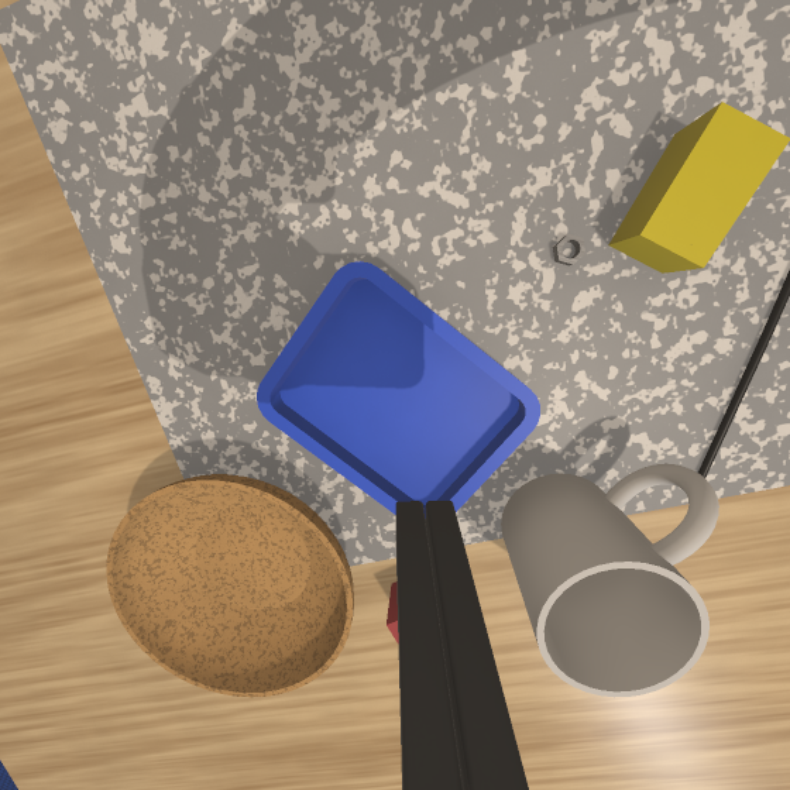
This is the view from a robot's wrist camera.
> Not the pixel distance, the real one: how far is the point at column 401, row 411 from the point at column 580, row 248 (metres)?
0.123 m
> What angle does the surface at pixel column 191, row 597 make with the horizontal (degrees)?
28°
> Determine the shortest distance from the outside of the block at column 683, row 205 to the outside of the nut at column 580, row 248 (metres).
0.014 m
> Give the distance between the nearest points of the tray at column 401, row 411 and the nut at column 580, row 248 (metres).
0.058 m
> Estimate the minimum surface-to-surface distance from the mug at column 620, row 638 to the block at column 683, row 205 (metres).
0.089 m
